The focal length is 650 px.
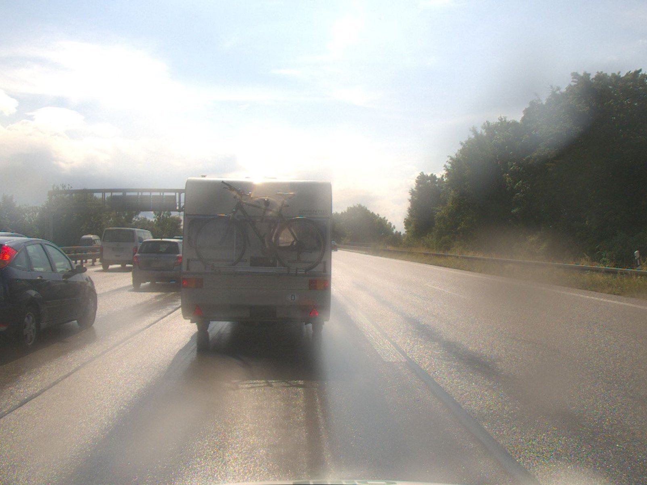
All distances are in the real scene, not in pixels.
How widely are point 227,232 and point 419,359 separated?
9.94ft

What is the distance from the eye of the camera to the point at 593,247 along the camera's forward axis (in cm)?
2992

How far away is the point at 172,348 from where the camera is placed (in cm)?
909

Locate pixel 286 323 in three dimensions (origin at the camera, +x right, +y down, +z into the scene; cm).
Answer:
(-54, 113, 960)

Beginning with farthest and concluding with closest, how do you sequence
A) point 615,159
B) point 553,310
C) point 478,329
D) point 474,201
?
point 474,201, point 615,159, point 553,310, point 478,329

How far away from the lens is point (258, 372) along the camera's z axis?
9077 millimetres

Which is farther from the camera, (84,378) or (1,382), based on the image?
(1,382)

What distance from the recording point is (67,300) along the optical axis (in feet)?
31.5

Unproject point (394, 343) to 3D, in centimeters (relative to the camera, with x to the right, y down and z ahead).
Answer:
(107, 146, 990)

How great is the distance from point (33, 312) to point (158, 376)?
241cm

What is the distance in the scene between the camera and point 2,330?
777cm

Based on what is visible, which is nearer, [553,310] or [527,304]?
[553,310]

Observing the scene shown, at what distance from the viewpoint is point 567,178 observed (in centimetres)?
3314

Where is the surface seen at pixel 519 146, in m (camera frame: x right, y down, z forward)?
(10.92, -5.11, 36.66)

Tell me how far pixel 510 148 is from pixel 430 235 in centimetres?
2990

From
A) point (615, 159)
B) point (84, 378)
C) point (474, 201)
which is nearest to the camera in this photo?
point (84, 378)

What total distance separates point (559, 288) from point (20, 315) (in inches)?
752

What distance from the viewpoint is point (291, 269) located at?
871 cm

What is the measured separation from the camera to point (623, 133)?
94.1 feet

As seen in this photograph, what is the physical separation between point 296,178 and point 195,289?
2123 mm

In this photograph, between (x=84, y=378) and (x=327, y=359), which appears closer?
(x=84, y=378)

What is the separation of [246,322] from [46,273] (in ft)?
9.45

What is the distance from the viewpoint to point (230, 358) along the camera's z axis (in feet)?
28.4
